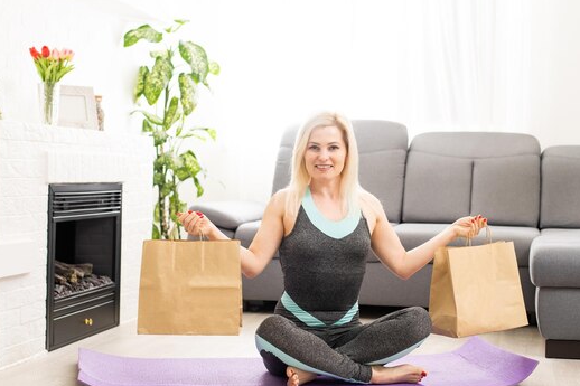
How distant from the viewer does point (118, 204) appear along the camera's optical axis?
4044 millimetres

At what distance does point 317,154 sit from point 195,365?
0.89 metres

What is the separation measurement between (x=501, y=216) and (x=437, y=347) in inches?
47.7

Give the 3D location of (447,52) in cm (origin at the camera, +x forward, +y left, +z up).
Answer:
(522, -93, 83)

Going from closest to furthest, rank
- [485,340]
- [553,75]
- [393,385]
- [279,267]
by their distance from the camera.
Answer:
[393,385] < [485,340] < [279,267] < [553,75]

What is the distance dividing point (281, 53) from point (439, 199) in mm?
1407

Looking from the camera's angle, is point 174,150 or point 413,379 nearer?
point 413,379

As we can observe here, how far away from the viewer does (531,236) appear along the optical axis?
407 cm

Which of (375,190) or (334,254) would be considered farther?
(375,190)

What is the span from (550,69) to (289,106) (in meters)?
1.54

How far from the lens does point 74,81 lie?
431 cm

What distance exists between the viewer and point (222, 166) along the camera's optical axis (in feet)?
18.2

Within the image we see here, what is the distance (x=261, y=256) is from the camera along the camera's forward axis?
2875mm

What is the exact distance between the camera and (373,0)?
17.5 ft

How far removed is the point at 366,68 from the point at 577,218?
1.57 metres

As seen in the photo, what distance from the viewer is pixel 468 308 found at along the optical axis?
2.81 m

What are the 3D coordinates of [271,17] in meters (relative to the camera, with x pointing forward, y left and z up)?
(5.43, 0.11, 1.08)

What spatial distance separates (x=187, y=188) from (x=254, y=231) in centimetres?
133

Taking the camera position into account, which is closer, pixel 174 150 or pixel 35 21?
pixel 35 21

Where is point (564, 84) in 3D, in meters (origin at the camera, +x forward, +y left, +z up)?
(5.10, -1.58, 0.62)

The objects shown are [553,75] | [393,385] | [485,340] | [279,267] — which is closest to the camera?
[393,385]

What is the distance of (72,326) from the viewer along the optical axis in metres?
3.63

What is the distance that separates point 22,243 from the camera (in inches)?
128
